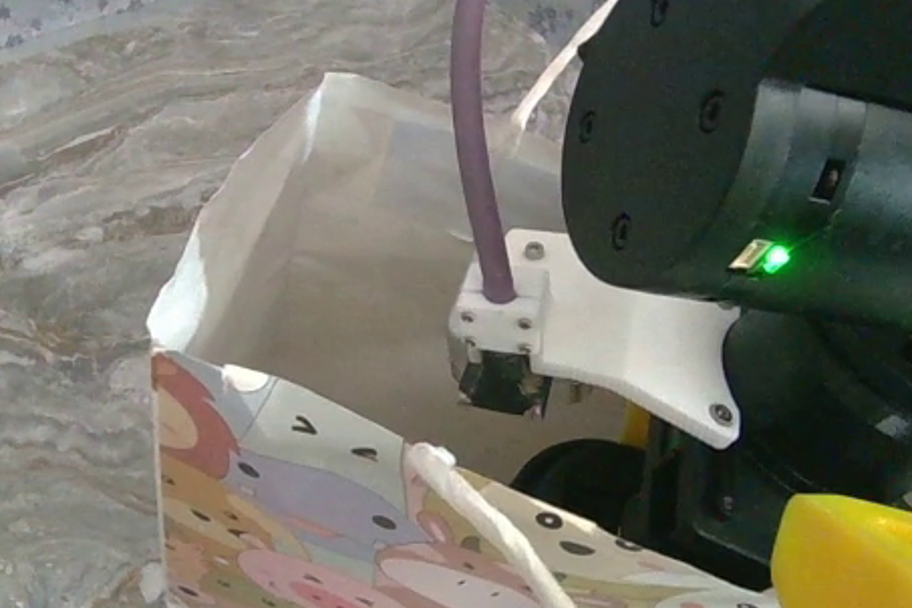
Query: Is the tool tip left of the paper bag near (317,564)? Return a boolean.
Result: False
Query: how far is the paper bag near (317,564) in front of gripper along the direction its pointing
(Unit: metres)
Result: Approximately 0.106 m.
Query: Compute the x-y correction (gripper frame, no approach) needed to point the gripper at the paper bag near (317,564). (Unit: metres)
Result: Left by 0.019 m / down by 0.121 m.
